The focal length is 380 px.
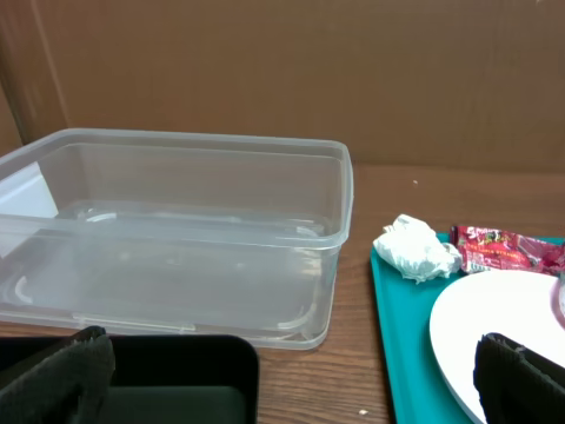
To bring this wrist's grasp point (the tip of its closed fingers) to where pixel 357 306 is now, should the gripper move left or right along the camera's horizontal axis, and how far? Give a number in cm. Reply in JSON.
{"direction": "right", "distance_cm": 6.3}

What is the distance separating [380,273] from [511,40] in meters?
0.393

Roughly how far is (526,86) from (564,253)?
0.296 meters

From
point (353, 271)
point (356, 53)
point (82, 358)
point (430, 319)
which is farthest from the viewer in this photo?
point (356, 53)

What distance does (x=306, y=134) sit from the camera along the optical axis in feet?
1.992

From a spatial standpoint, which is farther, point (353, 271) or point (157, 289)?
point (353, 271)

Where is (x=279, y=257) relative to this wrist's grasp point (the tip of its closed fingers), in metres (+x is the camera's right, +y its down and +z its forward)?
(-0.004, -0.004, 0.159)

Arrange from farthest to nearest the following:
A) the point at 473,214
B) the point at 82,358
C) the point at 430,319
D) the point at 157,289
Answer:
the point at 473,214 > the point at 157,289 > the point at 430,319 > the point at 82,358

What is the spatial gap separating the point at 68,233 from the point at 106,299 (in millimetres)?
90

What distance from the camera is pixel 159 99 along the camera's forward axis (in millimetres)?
612

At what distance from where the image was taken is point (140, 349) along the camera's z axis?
25.2cm

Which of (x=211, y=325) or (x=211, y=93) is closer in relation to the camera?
(x=211, y=325)

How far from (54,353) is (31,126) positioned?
2.384 feet

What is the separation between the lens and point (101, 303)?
332 millimetres

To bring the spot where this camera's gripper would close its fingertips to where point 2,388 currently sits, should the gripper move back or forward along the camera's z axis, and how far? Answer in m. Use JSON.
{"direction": "back", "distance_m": 0.031}

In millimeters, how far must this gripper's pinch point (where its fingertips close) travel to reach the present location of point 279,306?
199

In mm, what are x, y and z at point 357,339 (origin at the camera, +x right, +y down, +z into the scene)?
(59, 101, 301)

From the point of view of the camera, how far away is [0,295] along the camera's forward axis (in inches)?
13.10

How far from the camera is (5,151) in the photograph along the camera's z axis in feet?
2.191

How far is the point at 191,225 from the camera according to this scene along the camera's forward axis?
17.27 inches

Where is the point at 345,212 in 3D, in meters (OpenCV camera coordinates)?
(0.045, 0.000, 0.270)

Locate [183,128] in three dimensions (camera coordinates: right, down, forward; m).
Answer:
(-0.162, -0.136, 0.632)

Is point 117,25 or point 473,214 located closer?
point 473,214

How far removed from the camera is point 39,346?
0.245 meters

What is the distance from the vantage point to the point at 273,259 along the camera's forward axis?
0.842 feet

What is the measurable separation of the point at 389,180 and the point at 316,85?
17.8 cm

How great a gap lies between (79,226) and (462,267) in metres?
0.327
